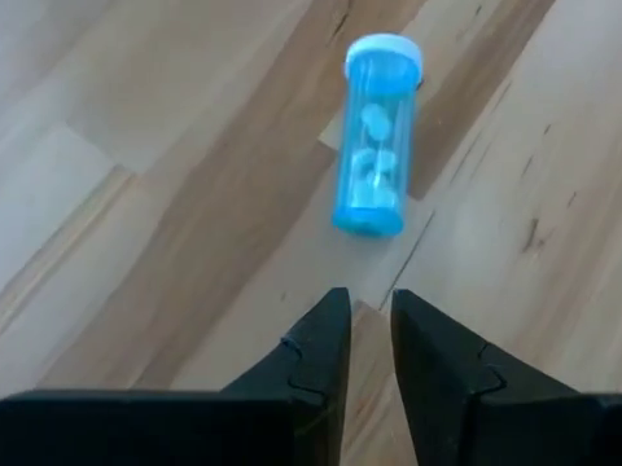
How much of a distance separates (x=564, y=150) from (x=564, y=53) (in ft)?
0.143

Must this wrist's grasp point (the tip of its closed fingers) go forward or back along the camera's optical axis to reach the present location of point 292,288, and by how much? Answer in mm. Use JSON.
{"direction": "forward", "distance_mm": 33}

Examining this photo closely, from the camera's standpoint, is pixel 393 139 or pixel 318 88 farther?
pixel 318 88

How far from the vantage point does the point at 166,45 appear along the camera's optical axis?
174 mm

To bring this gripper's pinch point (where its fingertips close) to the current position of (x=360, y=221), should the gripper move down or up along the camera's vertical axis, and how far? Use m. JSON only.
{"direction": "up", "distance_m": 0.023}

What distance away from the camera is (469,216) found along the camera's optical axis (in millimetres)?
144

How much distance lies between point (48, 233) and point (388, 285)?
0.120 m

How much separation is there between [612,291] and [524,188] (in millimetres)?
45

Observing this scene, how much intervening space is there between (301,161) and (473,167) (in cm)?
6.3

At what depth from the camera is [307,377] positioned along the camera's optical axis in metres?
0.062

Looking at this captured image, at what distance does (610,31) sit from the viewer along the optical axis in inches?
6.37

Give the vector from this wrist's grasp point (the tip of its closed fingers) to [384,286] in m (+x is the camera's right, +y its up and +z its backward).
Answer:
(0.007, 0.002, -0.031)

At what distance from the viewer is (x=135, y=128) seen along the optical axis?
16.3cm

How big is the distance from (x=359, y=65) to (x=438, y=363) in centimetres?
10.7

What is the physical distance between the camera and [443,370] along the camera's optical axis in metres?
0.068

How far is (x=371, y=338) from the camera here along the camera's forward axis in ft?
0.441

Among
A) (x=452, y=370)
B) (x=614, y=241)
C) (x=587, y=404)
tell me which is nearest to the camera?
(x=587, y=404)

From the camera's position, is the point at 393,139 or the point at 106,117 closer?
the point at 393,139

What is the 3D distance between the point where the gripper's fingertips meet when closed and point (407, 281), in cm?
3.4

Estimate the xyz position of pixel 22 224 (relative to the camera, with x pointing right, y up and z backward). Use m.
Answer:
(-0.102, 0.003, -0.155)

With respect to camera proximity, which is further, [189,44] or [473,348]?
[189,44]

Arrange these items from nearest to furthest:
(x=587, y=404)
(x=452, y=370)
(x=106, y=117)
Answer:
1. (x=587, y=404)
2. (x=452, y=370)
3. (x=106, y=117)

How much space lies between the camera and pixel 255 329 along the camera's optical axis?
0.453ft

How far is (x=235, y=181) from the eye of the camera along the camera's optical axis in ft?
0.506

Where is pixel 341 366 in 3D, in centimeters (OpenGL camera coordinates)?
(0.5, -2.3, -7.1)

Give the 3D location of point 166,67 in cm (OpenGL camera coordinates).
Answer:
(-5.7, 6.6, -17.1)

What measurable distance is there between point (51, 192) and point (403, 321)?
13.8cm
